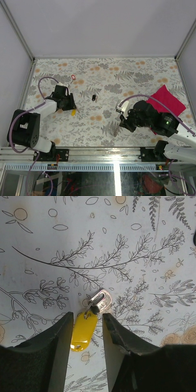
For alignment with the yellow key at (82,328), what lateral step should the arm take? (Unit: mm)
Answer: left 4 millimeters
